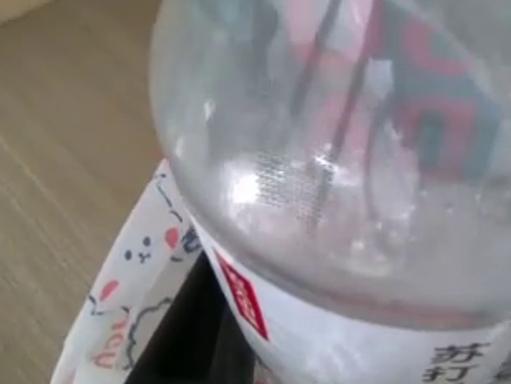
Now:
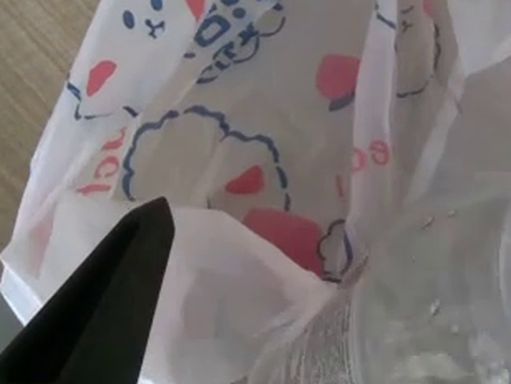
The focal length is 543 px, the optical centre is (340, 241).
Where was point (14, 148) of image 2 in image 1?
out of view
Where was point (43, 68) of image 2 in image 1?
[46, 347]
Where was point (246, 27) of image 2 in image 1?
hidden
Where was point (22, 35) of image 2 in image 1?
[33, 322]
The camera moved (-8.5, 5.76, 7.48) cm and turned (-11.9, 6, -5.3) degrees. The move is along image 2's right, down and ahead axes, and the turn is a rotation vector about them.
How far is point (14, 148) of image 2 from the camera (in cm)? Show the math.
Match in image 1: out of view, so can't triangulate
Depth ≈ 23.3 cm
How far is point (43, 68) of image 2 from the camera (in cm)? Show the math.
Match in image 1: (46, 347)
Lens distortion: small
Corrected for the turn = (46, 347) rotated by (11.9, -6, 5.3) degrees = (-31, 205)
Disparity in y = 205 − 68 = 137 px
Pixels from centre = 205 − 241 = -36 px
Depth = (focal length × move down − pixels from centre × move ahead) / disparity = (543 × 5.76 − (-36) × 7.48) / 137 = (3127.68 − (-269.28)) / 137 = 3396.96 / 137 = 24.8 cm
